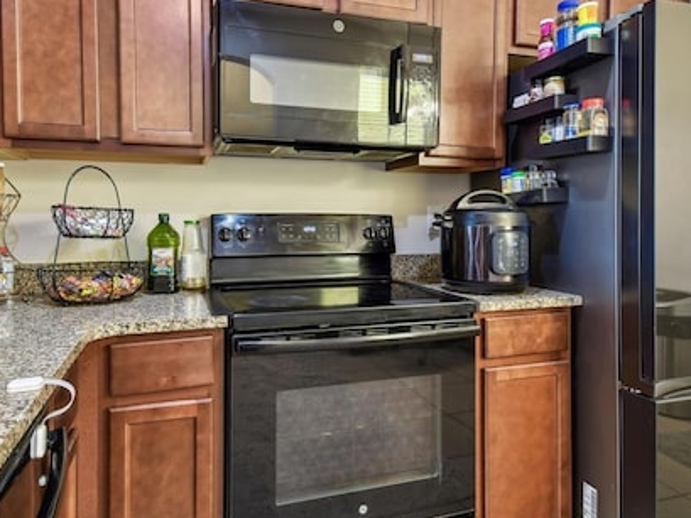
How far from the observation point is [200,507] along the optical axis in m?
1.29

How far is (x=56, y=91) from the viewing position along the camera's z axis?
53.5 inches

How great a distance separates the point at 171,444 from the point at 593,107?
156 centimetres

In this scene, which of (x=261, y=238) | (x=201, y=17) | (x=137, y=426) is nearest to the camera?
(x=137, y=426)

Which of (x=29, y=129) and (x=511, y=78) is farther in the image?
(x=511, y=78)

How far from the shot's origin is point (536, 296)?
168 cm

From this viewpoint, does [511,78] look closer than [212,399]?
No

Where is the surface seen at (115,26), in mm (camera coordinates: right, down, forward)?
(-707, -716, 1384)

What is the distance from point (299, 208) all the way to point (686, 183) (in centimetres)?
128

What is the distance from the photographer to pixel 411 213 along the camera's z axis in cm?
214

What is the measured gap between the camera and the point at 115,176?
67.6 inches

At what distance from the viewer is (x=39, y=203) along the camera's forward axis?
1.65m

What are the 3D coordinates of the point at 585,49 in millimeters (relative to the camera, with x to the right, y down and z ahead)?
(728, -644, 1470)

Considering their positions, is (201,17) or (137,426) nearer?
(137,426)

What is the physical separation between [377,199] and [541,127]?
0.70 m

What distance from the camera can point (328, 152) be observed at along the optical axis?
1.73 metres

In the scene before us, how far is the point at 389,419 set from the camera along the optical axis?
1442 millimetres

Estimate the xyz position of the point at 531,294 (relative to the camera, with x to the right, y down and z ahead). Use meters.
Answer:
(0.64, 0.12, 1.72)

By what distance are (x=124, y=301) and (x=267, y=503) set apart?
2.34 ft

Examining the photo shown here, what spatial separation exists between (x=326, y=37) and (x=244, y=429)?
3.94 ft

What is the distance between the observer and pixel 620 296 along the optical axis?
1524 millimetres

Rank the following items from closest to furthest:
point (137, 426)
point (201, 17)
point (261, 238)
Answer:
point (137, 426) → point (201, 17) → point (261, 238)

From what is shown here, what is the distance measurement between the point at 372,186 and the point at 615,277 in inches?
38.0
